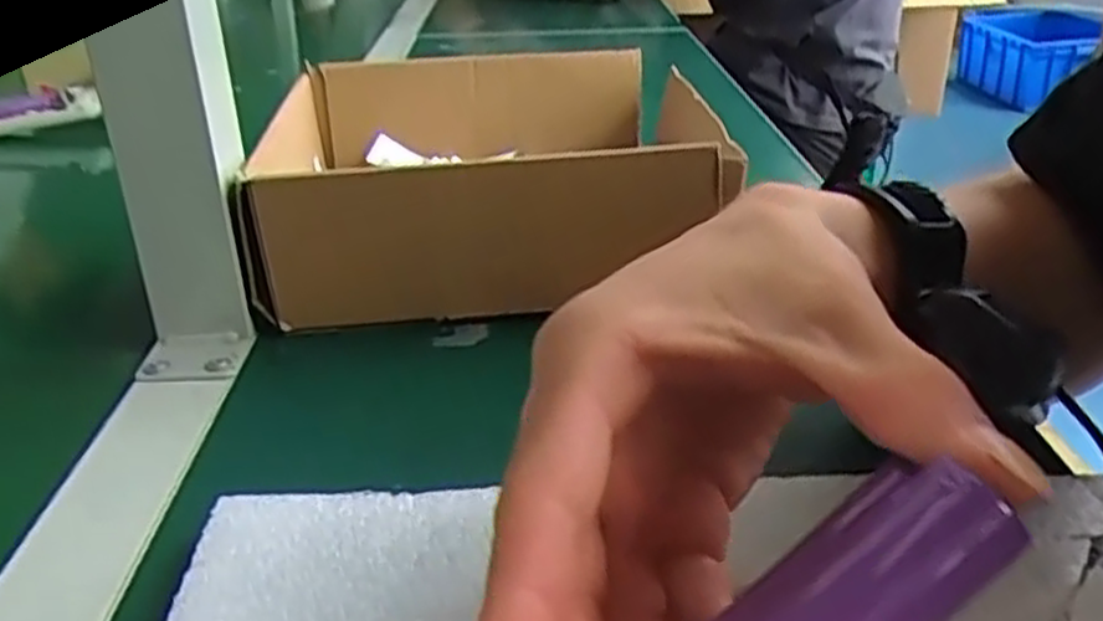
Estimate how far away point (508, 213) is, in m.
0.494
